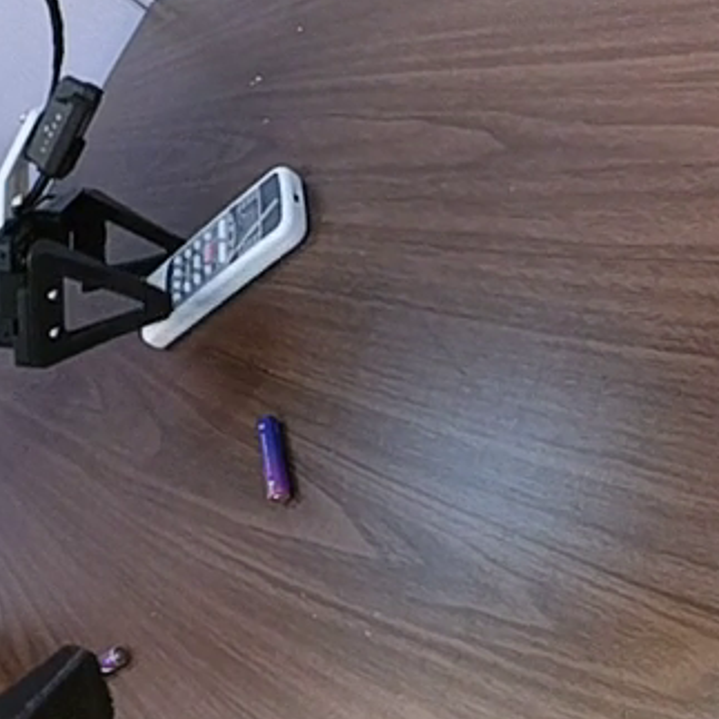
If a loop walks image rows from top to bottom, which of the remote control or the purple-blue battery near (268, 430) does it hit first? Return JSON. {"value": "the remote control"}
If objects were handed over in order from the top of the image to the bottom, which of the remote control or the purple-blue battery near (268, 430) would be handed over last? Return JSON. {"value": "the purple-blue battery"}
